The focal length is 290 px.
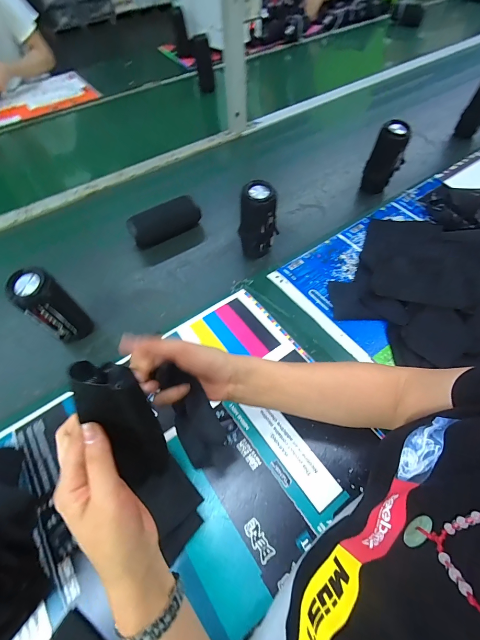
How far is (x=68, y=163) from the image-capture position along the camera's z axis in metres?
1.180

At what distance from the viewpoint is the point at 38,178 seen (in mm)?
1113

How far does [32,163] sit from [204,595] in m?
1.381

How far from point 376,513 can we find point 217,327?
348 millimetres

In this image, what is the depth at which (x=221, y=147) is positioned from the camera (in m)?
0.844

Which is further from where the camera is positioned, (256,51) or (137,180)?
(256,51)

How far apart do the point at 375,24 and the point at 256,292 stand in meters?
1.587

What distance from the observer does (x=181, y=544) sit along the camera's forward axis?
35.1 cm

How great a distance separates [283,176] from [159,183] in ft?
1.130

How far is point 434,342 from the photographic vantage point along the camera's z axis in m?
0.455

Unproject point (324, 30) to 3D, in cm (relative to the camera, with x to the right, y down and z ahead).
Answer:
(36.1, -122.9, 125.0)

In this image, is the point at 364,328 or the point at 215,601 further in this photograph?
the point at 364,328

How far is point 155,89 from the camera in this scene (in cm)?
105.8

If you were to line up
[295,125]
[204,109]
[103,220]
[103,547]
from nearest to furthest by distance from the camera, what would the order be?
1. [103,547]
2. [103,220]
3. [295,125]
4. [204,109]

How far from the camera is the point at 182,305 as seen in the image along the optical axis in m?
0.565

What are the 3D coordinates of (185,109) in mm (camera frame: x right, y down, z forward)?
(-203, -780, 1091)

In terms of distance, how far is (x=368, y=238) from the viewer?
1.933ft

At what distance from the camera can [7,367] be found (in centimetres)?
49.7

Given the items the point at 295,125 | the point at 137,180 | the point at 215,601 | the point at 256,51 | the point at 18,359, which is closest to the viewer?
the point at 215,601

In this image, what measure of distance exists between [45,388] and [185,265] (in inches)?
12.95

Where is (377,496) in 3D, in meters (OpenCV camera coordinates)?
(0.172, 0.221, 0.367)

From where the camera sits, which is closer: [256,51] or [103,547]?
[103,547]

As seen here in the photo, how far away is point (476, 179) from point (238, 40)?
2.147 feet
